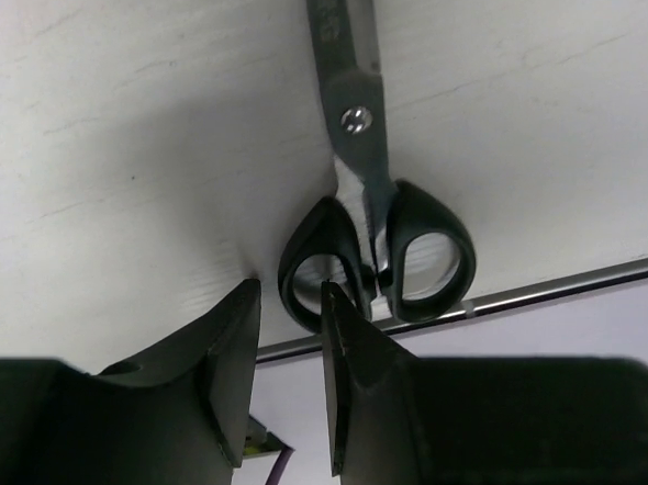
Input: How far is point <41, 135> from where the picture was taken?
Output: It's about 9.7 cm away.
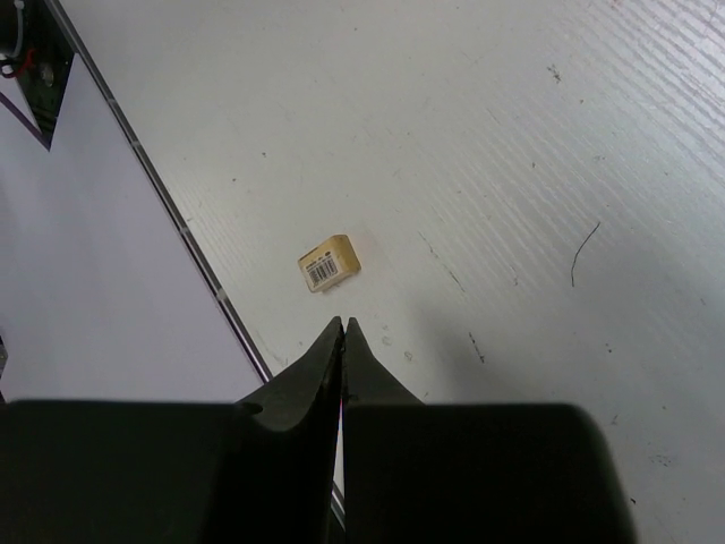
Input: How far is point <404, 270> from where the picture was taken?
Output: It's about 23.6 cm away.
